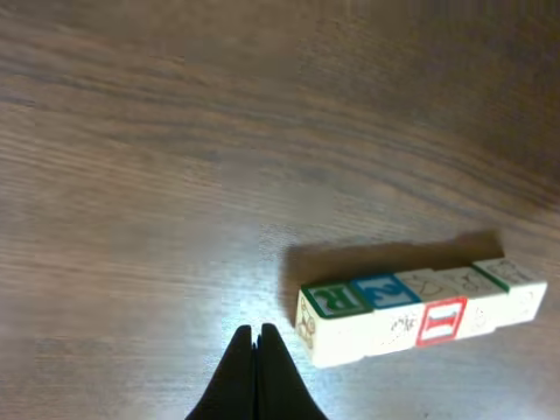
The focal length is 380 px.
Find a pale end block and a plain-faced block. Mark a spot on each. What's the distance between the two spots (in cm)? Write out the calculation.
Pale end block: pixel (524, 286), depth ~ 21.9 cm
Plain-faced block: pixel (475, 286), depth ~ 22.1 cm
Difference in the image plane ~ 2.8 cm
Depth difference = 22.1 - 21.9 = 0.2 cm
Distance = sqrt(difference in the image plane**2 + depth difference**2) = sqrt(2.8**2 + 0.2**2) = 2.8 cm
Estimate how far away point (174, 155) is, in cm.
15.9
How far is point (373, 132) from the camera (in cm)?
18.4
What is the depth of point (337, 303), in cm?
19.6
